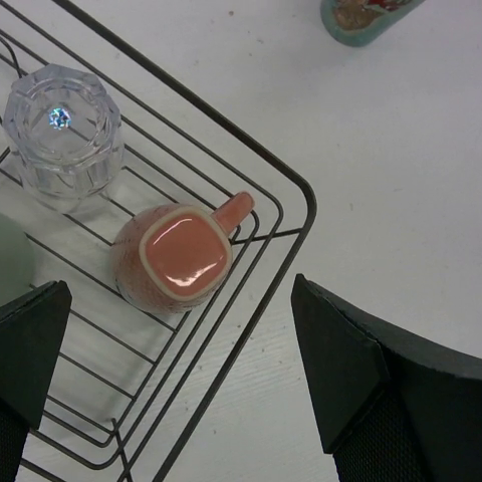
If a robot told to pick up whichever of the salmon-pink mug or the cup is on the right grabbed the wrong one, which did it grab? Answer: the cup
A lid slides in horizontally and hides the cup only after hiding the salmon-pink mug. From which side of the image does it enter: left or right? Answer: right
